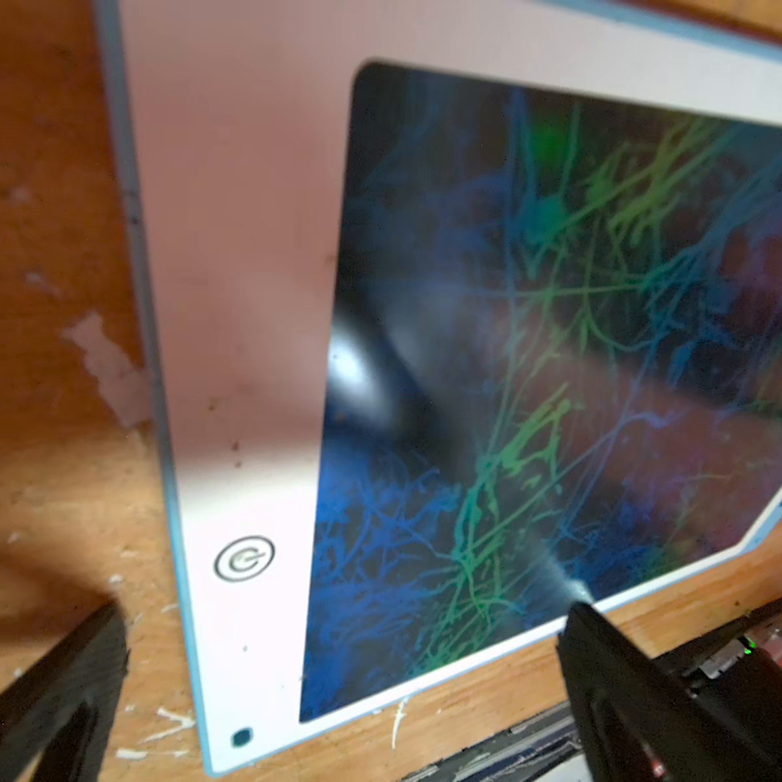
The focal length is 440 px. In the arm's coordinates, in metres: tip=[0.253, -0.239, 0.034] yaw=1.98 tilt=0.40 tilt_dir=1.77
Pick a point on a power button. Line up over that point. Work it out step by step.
Power button: pixel (244, 559)
Going straight down, the gripper lands at: (315, 573)
Gap right in the picture ≈ -0.016 m
Gap up in the picture ≈ 0.013 m
Picture right, in the arm's axes = (cos(yaw), sin(yaw)) = (cos(1.98), sin(1.98)) = (-0.398, 0.917)
Picture up, in the arm's axes = (-sin(yaw), cos(yaw)) = (-0.917, -0.398)
Move = gap right × picture right + gap up × picture up = -0.016 × (-0.398, 0.917) + 0.013 × (-0.917, -0.398) = (-0.006, -0.020) m
New position = tip + move = (0.253, -0.239) + (-0.006, -0.020) = (0.247, -0.259) m
Length of the move = √((-0.006)² + (-0.020)²) = 0.021 m
Lined up before moving (within 0.02 m)? 0.021 ≥ 0.02, so no
